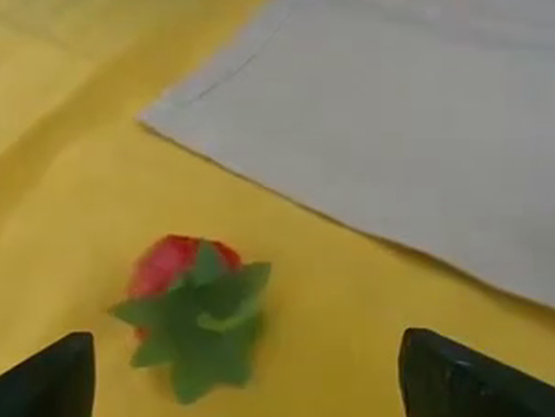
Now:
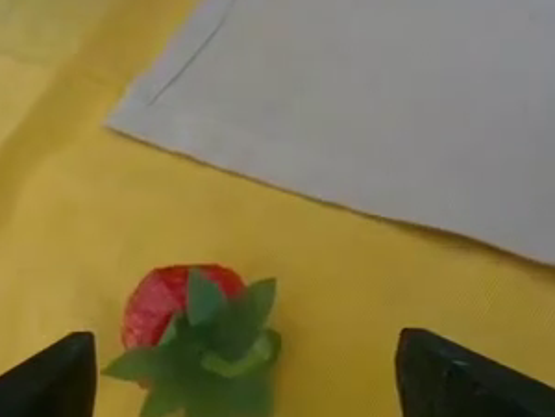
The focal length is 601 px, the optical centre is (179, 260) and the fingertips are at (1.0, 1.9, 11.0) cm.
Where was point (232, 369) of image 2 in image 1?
[223, 325]
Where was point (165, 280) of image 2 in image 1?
[176, 244]
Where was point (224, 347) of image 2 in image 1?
[218, 310]
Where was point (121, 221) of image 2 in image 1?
[139, 199]
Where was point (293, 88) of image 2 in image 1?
[310, 115]
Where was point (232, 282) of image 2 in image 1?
[233, 258]
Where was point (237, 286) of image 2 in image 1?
[237, 262]
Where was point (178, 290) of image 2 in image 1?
[187, 253]
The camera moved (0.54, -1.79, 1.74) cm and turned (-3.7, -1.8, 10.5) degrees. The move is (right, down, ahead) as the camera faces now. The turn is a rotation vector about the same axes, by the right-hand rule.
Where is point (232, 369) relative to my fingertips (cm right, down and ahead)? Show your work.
In image 1: (223, 325)
Lens distortion: small
With the camera's turn undone = (223, 325) rotated by (3.7, 1.8, -10.5) degrees = (249, 276)
Parallax in y = 276 − 369 = -93 px
Pixels from centre = 276 − 260 = 16 px
Depth = (focal length × move down − pixels from centre × move ahead) ÷ parallax = (601 × (-1.79) − 16 × 1.74) ÷ (-93) = (-1075.79 − 27.84) ÷ (-93) = -1103.63 ÷ (-93) = 11.9 cm
Right of the camera = (x − centre x) × depth ÷ focal length = (232 − 179) × 11.9 ÷ 601 = 1.0 cm
Down from the camera = (y − centre y) × depth ÷ focal length = (369 − 260) × 11.9 ÷ 601 = 2.2 cm
Offset = (right, down, depth) − fingertips = (1.0, 2.2, 11.9) − (1.0, 1.9, 11.0) = (0.0, 0.3, 0.9) cm
Would the fingertips close on that exact spot? maybe
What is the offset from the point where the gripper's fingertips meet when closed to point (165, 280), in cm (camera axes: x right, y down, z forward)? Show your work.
In image 1: (176, 244)
Lens distortion: small
With the camera's turn undone = (176, 244) rotated by (3.7, 1.8, -10.5) degrees = (188, 204)
Parallax in y = 204 − 280 = -76 px
Pixels from centre = 204 − 260 = -56 px
Depth = (focal length × move down − pixels from centre × move ahead) ÷ parallax = (601 × (-1.79) − (-56) × 1.74) ÷ (-76) = (-1075.79 − (-97.44)) ÷ (-76) = -978.35 ÷ (-76) = 12.9 cm
Right of the camera = (x − centre x) × depth ÷ focal length = (165 − 179) × 12.9 ÷ 601 = -0.3 cm
Down from the camera = (y − centre y) × depth ÷ focal length = (280 − 260) × 12.9 ÷ 601 = 0.4 cm
Offset = (right, down, depth) − fingertips = (-0.3, 0.4, 12.9) − (1.0, 1.9, 11.0) = (-1.3, -1.5, 1.9) cm
Would the fingertips close on that exact spot? no
